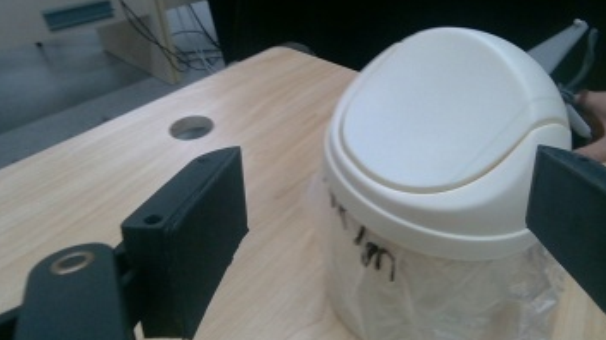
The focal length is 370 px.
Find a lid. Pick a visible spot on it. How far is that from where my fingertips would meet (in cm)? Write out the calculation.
Where the fingertips would meet: pixel (380, 170), depth ~ 11.4 cm
Lid: pixel (450, 107), depth ~ 17.7 cm
Ahead = object depth - fingertip depth = 17.7 - 11.4 = 6.3 cm
Right of the fingertips ~ 3.9 cm
Down from the fingertips ~ -2.6 cm
Straight-line distance = sqrt(ahead**2 + right**2 + down**2) = sqrt(6.3**2 + 3.9**2 + (-2.6)**2) = 7.9 cm
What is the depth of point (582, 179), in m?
0.08
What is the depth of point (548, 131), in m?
0.16
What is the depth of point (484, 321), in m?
0.21
